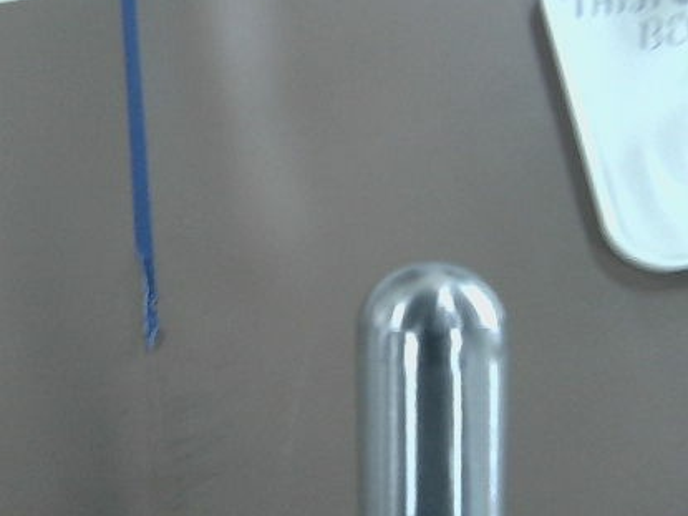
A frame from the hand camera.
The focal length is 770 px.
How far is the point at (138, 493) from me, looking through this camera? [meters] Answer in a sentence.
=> From the lens, the point at (138, 493) is about 0.411 m away.
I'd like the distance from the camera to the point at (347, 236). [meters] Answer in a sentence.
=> The distance from the camera to the point at (347, 236) comes out to 0.476 m.
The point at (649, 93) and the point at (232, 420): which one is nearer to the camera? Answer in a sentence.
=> Weighing the point at (649, 93) against the point at (232, 420) for camera distance, the nearer is the point at (232, 420).
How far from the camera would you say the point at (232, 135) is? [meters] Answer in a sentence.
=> The camera sees the point at (232, 135) at a depth of 0.506 m.
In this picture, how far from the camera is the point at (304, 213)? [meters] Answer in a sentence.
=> The depth at the point at (304, 213) is 0.483 m.
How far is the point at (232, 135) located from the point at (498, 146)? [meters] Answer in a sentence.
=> The Euclidean distance from the point at (232, 135) to the point at (498, 146) measures 0.174 m.
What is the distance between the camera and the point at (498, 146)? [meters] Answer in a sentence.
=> From the viewpoint of this photo, the point at (498, 146) is 0.503 m away.
